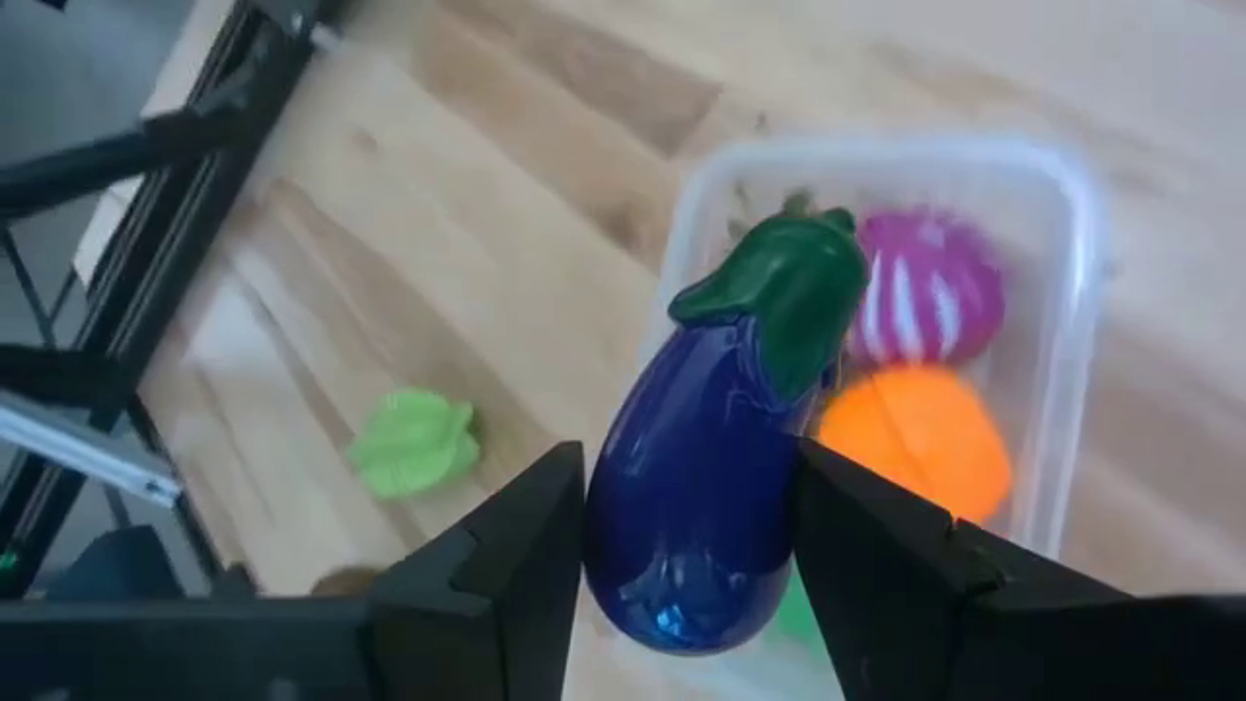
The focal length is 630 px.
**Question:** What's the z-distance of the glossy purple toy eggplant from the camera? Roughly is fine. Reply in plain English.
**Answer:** I'd say 9 centimeters.

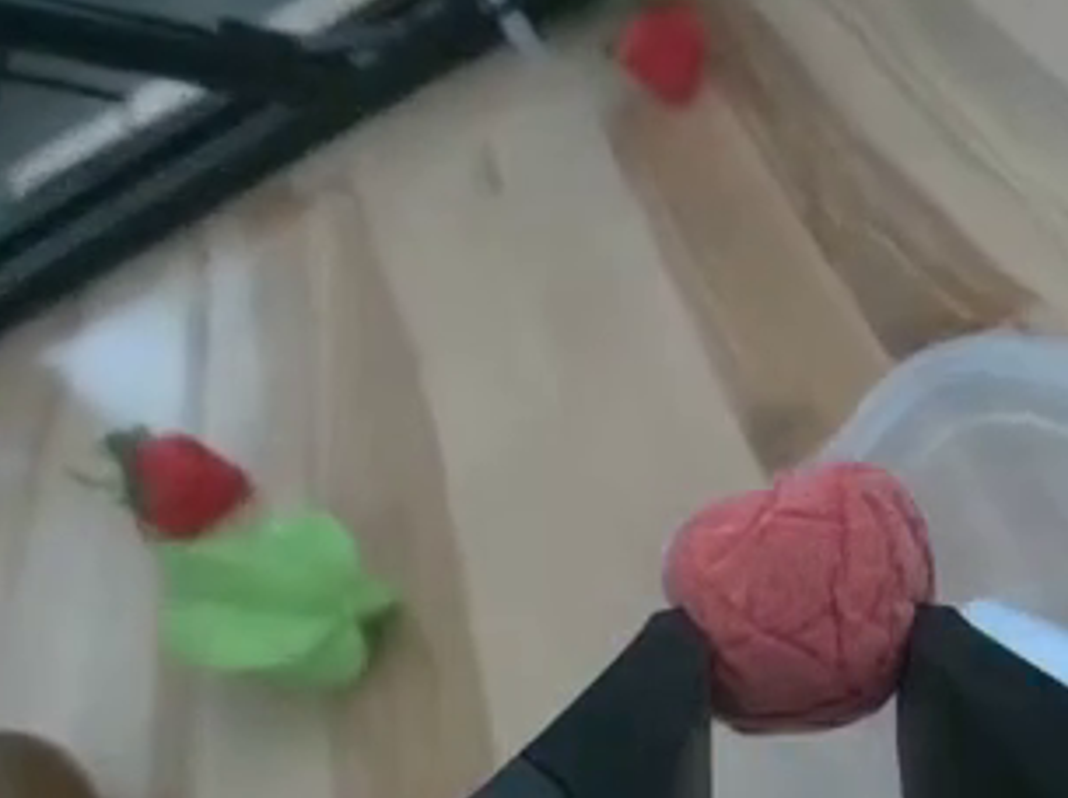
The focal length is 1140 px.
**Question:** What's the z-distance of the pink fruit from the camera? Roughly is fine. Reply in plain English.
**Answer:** I'd say 10 centimeters.

